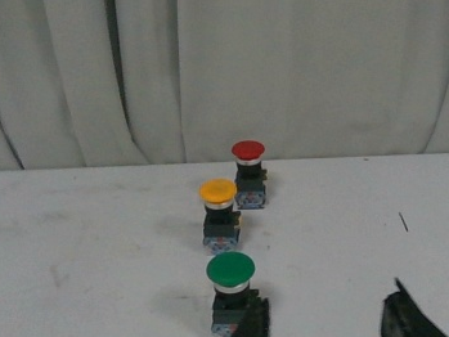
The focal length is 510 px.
How far in the gripper's pointing direction does the yellow button at <216, 191> lie beyond the fingertips?
A. 0.37 m B. 0.71 m C. 1.39 m
Answer: A.
Distance of the green button at <230, 268> from the gripper fingertips?
A. 0.61 m B. 0.87 m C. 0.43 m D. 0.30 m
Answer: D.
How far does the yellow button at <216, 191> sit to either side of the jaws?
A. right: 0.06 m B. left: 0.06 m
Answer: B.
